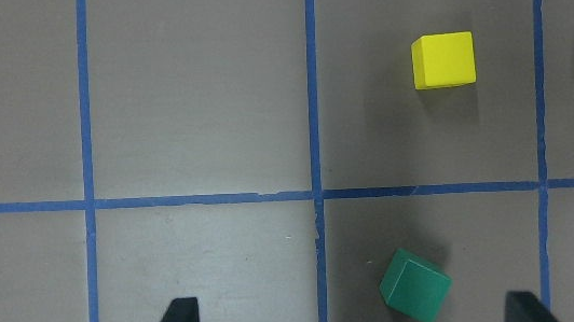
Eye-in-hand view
* **Vertical fingertip aim correction toward the yellow cube near [443, 55] (wrist cam):** Up
* **the green cube near [415, 287] ahead of fingertips along the gripper's axis:** 30.8 centimetres
* **end effector lateral offset to the green cube near [415, 287]:** Right 8.7 centimetres
* **the yellow cube near [443, 55] left/right of gripper:** Right
* **the yellow cube near [443, 55] forward offset from the gripper tips along the tool axis:** 33.5 centimetres
